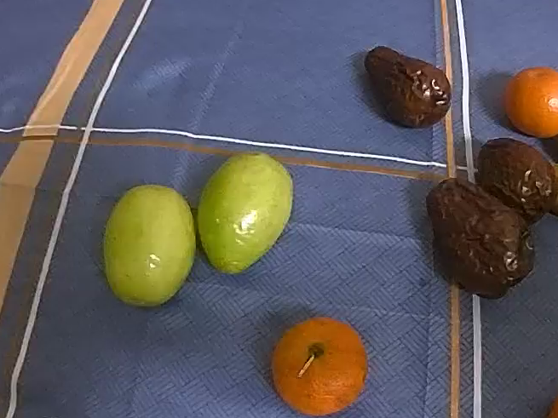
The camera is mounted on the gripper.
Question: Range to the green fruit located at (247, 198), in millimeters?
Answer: 207 mm

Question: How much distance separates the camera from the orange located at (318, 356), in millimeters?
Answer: 184 mm

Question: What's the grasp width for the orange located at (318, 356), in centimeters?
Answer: 3.4 cm

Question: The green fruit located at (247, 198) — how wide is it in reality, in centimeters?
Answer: 3.7 cm

